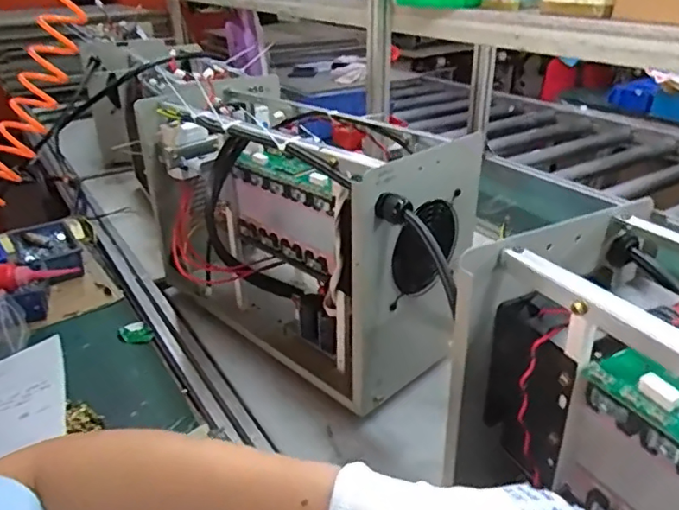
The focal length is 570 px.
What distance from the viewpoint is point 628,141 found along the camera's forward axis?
75.30 inches

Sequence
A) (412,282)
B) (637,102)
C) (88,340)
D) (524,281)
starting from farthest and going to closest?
(637,102), (88,340), (412,282), (524,281)

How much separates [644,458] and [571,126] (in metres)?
1.65

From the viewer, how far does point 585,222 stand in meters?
0.43

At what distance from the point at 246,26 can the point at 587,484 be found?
2.12 m

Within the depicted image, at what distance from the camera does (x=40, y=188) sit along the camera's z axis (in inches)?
53.94

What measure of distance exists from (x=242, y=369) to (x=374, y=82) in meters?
0.83

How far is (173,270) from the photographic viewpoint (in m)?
0.96

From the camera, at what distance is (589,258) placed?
1.487 feet

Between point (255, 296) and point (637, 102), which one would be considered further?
point (637, 102)

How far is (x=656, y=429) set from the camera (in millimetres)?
318

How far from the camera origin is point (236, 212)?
79.8cm

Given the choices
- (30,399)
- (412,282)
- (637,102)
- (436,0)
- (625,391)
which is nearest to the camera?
(625,391)

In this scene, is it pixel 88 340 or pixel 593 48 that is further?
pixel 593 48

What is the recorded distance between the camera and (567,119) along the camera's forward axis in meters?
2.06

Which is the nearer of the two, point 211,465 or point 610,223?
point 211,465

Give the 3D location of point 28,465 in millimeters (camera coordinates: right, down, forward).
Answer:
(-171, 116, 312)

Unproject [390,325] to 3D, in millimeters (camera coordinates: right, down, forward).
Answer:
(75, 103, 825)

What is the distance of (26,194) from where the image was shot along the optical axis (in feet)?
4.42

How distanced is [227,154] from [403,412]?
0.40m

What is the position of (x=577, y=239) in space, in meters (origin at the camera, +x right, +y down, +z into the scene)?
(0.183, -0.012, 0.434)

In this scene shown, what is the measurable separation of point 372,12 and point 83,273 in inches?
32.86

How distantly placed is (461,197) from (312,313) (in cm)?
24.7
